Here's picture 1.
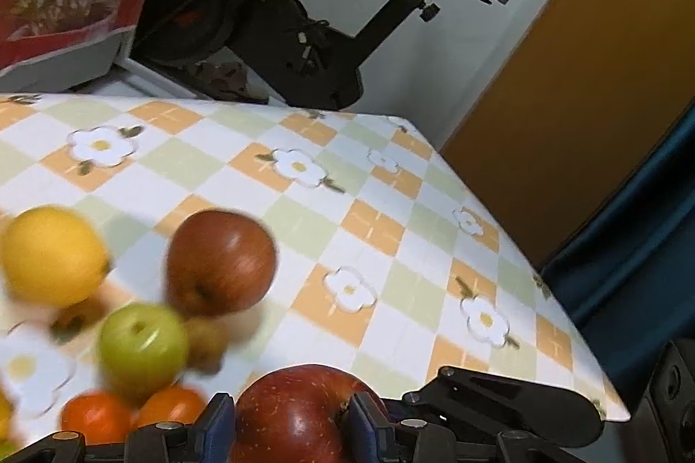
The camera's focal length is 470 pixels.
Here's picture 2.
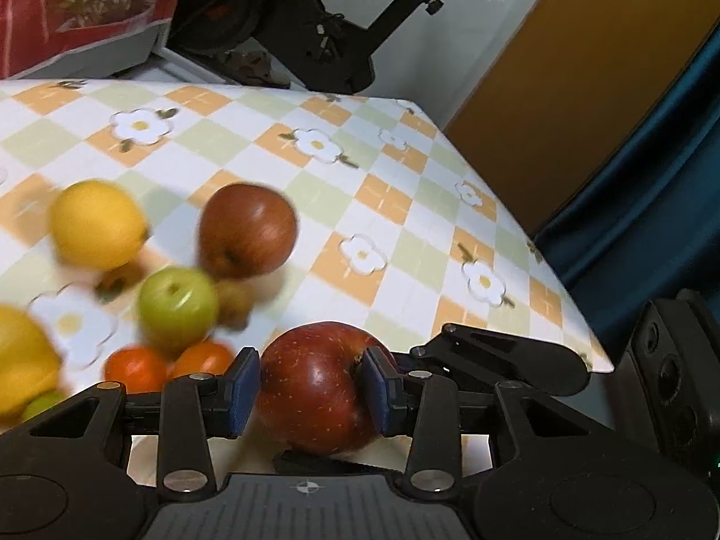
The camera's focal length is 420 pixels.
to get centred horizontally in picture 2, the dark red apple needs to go right.
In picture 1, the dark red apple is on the left.
